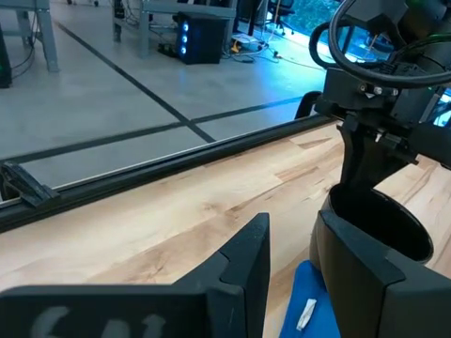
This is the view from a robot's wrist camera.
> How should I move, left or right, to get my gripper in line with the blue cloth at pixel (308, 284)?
right
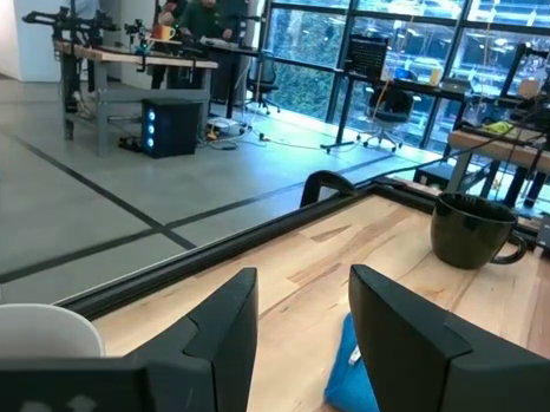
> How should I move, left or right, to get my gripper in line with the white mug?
left
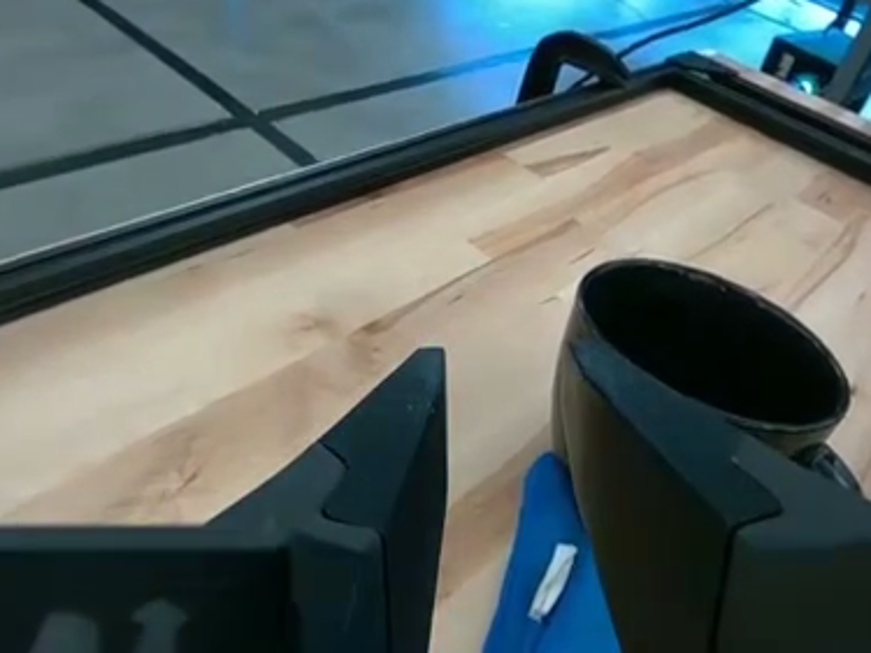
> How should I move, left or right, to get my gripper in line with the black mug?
right
